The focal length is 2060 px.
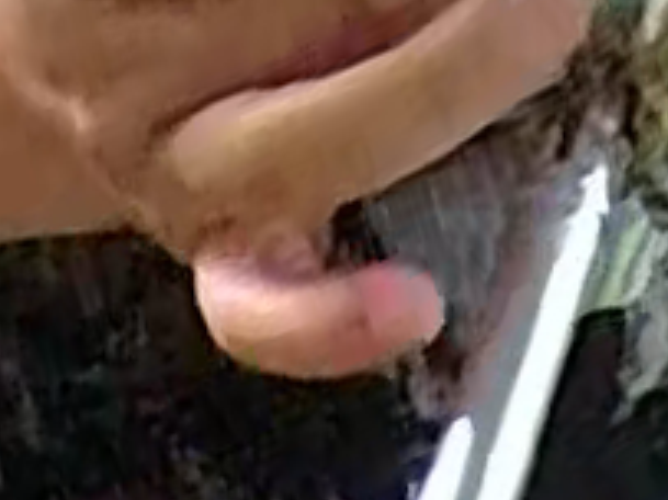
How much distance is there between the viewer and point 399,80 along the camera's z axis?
291 millimetres

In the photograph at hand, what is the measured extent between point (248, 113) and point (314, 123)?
1.2cm

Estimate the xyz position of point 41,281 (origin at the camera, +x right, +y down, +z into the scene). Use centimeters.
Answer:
(-9.4, 1.0, 67.5)

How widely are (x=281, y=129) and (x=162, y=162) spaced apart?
33mm

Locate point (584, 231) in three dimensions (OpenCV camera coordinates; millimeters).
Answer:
(38, -3, 311)

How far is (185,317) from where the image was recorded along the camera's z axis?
2.347 feet

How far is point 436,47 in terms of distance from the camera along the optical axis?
0.949 feet

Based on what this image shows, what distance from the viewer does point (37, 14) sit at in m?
0.326

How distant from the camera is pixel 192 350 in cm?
73.2

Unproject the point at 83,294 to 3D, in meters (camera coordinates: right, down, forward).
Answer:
(-0.082, 0.015, 0.687)

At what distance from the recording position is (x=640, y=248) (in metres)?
0.395

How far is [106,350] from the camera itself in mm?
721

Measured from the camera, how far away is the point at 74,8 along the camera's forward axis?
320mm

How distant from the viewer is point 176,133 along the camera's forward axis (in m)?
0.318
